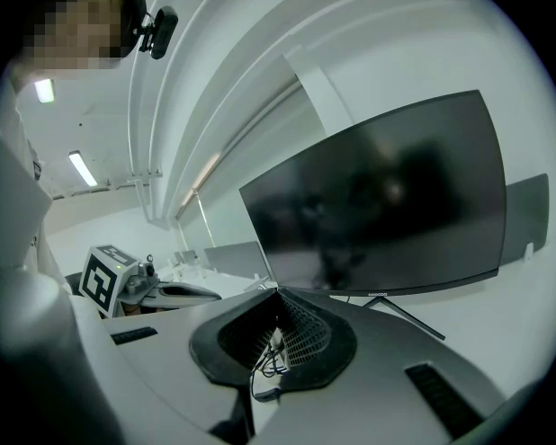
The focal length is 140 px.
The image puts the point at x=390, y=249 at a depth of 21 cm.
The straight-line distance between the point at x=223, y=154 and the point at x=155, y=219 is 340 cm.
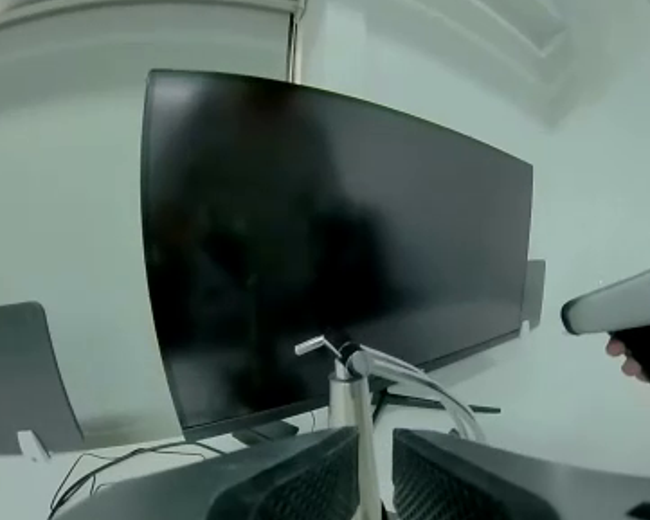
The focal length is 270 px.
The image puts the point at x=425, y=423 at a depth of 37 cm.
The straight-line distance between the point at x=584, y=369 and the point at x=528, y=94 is 96 cm.
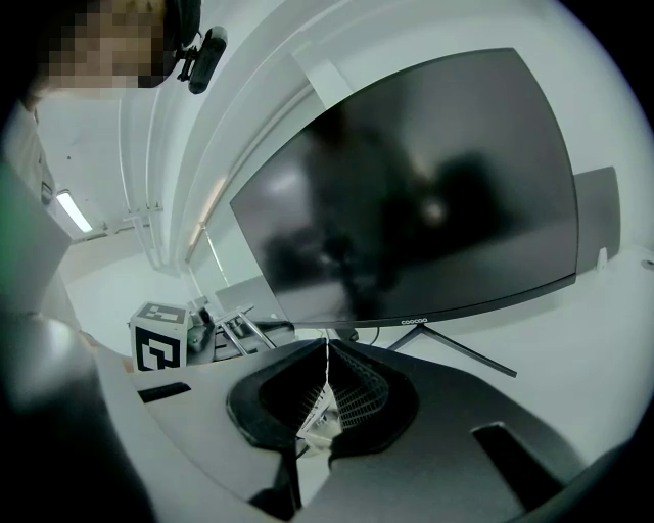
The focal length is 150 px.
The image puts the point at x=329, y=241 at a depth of 24 cm.
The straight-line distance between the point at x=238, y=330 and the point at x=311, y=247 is 17 cm.
